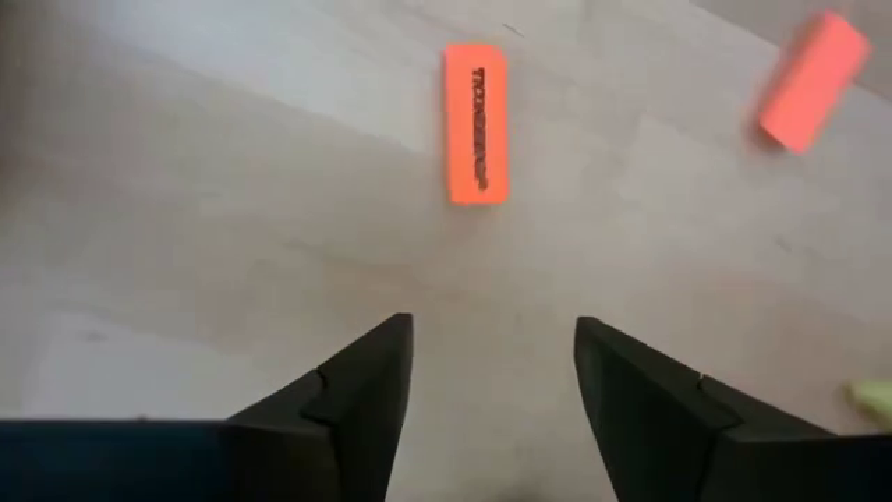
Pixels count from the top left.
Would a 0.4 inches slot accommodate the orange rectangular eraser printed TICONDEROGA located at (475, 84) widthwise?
no
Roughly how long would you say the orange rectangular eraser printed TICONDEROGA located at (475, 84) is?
2.2 inches
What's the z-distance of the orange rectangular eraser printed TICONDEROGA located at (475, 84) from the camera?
6.4 inches
